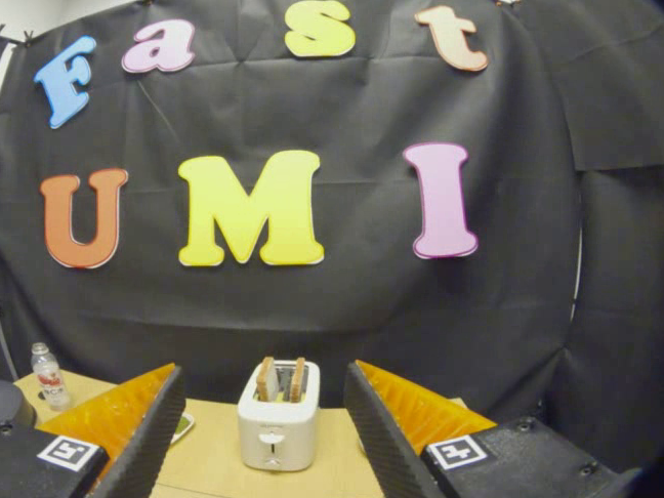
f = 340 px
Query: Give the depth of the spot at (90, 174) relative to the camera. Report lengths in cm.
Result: 72.0
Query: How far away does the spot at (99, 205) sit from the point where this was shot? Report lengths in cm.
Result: 72.6
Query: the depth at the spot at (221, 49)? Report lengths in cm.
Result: 74.9
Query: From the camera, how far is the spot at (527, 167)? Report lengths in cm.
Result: 81.0
